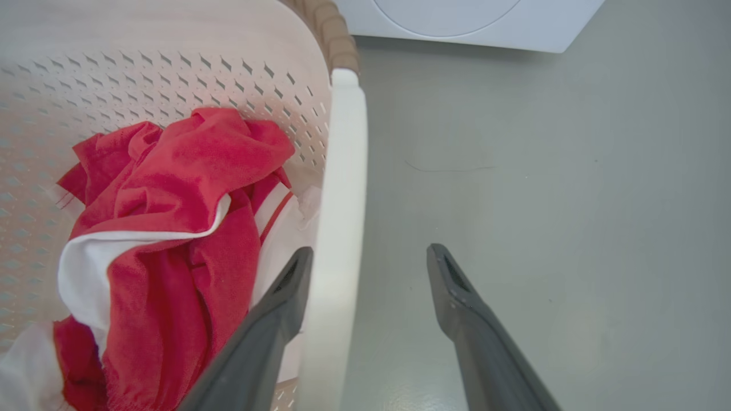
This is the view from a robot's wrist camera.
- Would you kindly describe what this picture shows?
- A gripper with two fingers is held over the rim of a pale perforated basket containing red and white fabric, with a smooth floor beside it and part of a white object at the top.
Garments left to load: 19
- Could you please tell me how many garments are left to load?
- There are 19 garments left to load.
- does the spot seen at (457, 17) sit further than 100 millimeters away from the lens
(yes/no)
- Yes
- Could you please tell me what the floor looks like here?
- Smooth, plain and greyish-green
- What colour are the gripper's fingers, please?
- Dark grey
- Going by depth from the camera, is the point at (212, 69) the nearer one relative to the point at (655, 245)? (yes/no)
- Yes
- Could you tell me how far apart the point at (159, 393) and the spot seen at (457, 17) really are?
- Straight line: 286 millimeters.
